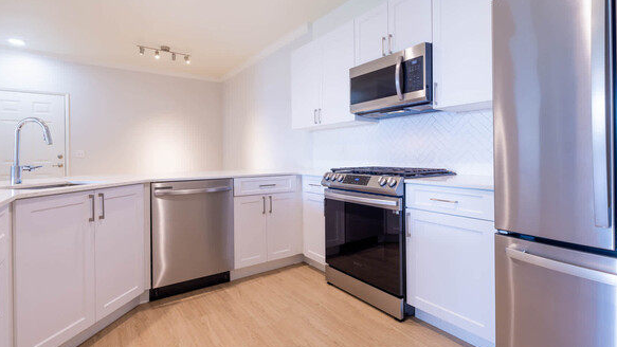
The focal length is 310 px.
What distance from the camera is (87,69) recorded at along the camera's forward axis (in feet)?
15.0

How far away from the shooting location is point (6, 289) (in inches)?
51.1

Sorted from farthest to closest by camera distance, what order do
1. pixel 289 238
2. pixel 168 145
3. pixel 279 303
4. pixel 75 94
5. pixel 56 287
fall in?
pixel 168 145 → pixel 75 94 → pixel 289 238 → pixel 279 303 → pixel 56 287

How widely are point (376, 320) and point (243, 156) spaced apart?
3624 mm

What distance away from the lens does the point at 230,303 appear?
2.35 metres

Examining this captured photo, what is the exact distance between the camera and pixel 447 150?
7.60 feet

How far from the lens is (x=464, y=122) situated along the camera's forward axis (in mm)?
2200

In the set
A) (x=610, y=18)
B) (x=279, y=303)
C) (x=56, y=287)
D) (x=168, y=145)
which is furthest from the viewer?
(x=168, y=145)

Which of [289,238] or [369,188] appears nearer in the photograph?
[369,188]

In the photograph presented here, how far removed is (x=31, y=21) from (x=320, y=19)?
3214mm

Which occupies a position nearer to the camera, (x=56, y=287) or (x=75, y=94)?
(x=56, y=287)

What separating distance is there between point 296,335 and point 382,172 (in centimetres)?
119

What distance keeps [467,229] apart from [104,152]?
5.15 meters

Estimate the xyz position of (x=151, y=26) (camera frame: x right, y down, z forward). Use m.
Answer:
(-1.81, -1.70, 3.50)

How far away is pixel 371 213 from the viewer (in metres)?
2.16

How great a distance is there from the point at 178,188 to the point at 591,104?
7.93ft

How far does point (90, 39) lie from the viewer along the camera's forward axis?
3.85 meters

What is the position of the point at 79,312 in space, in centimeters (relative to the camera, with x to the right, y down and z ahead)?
(-128, 78, 174)

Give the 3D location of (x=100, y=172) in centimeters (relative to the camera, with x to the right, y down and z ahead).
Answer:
(-327, -1, 480)

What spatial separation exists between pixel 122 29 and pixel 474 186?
4017mm

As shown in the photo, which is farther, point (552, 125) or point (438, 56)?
point (438, 56)

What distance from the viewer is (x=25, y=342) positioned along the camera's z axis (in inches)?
57.1

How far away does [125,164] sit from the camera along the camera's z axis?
497 cm
